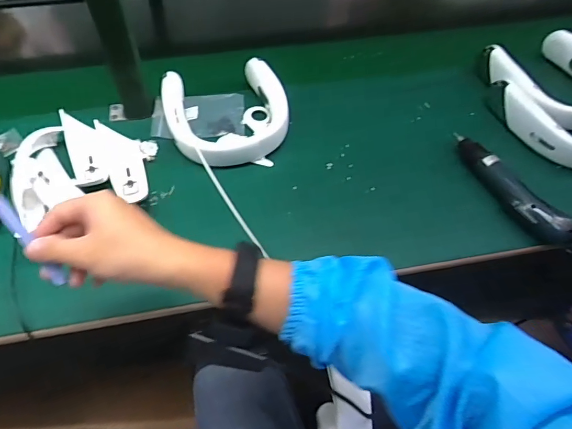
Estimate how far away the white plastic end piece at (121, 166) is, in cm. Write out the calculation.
Opposite edges: (108, 127), (129, 202)
Physical span ≈ 11.7 cm
Span in the image = sqrt((129 - 108)^2 + (202 - 127)^2) = 78 px
Focal length ≈ 410 px
Depth = focal length * physical span / span in the image = 410 * 11.7 / 78 = 61.5 cm
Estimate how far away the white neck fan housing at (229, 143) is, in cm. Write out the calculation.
Opposite edges: (163, 110), (289, 110)
Physical span ≈ 20.2 cm
Span in the image = 289 - 163 = 126 px
Depth = focal length * physical span / span in the image = 410 * 20.2 / 126 = 65.7 cm
